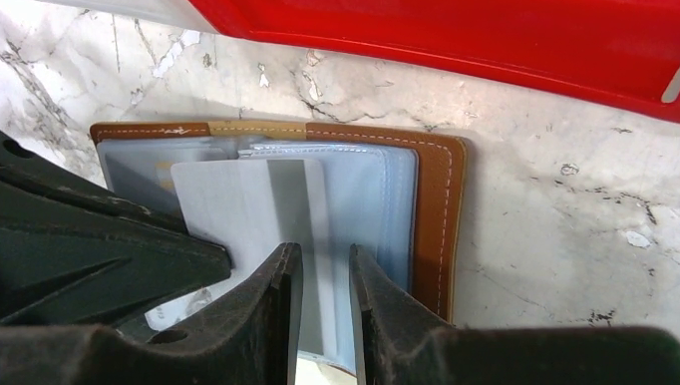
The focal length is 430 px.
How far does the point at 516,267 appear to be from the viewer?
0.126 m

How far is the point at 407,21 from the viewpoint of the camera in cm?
8.3

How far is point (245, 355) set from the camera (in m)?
0.068

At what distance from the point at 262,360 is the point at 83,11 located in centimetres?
21.1

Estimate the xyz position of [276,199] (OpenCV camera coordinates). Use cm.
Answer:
(-2.3, 0.3, 15.6)

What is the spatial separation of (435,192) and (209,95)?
4.09 inches

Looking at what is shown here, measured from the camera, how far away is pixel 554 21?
0.068m

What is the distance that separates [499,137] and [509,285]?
0.148ft

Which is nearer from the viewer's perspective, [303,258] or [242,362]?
[242,362]

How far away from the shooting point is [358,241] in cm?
14.8

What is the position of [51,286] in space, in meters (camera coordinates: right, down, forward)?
(-0.098, 0.032, 0.144)

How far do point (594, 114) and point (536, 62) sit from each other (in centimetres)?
3.8

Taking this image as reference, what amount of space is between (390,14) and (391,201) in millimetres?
65

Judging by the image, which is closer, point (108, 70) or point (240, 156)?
point (240, 156)

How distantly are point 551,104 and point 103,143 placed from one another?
6.53 inches

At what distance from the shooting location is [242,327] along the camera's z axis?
77 millimetres

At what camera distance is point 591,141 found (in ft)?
0.345

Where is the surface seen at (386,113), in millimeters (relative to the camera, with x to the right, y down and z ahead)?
(14, -25, 135)

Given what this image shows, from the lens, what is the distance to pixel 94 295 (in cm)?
15.3

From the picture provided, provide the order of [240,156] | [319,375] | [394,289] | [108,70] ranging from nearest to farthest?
[394,289]
[240,156]
[319,375]
[108,70]

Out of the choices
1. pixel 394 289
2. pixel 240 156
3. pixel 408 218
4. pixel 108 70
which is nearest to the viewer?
pixel 394 289

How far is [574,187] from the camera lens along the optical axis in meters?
0.110

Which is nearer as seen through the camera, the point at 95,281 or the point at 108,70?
the point at 95,281
